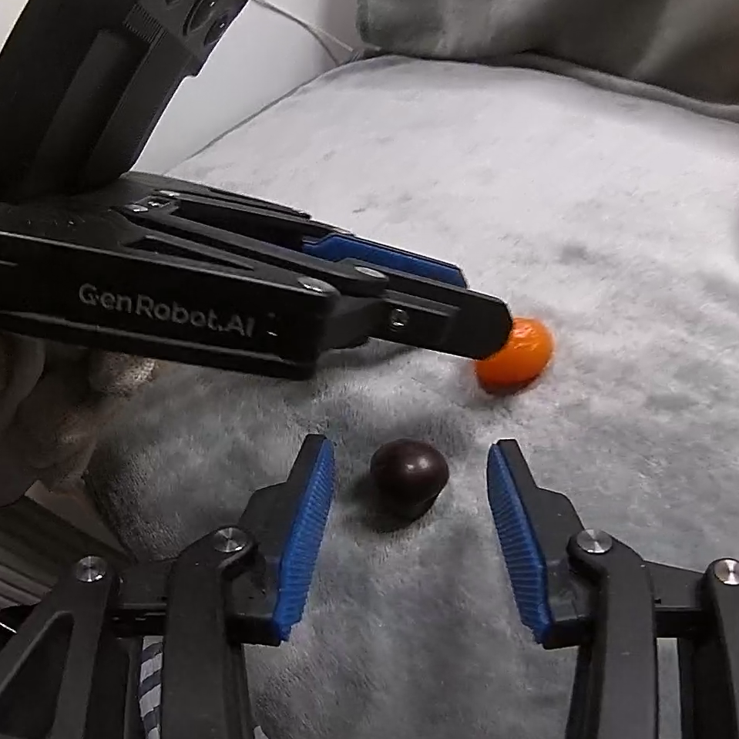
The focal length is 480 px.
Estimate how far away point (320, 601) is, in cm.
12.5
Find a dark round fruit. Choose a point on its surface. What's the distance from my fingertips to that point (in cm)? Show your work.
Where the fingertips would meet: pixel (409, 461), depth ≈ 12.9 cm
Dark round fruit: pixel (408, 471), depth ≈ 13.2 cm
Forward = object depth - fingertip depth = 13.2 - 12.9 = 0.3 cm
Right of the fingertips ≈ 0.0 cm
Down from the fingertips ≈ 0.4 cm
Total distance = √(forward² + right² + down²) = √(0.3² + 0.0² + 0.4²) = 0.5 cm
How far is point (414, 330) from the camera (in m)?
0.121
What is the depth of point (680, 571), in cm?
7.2
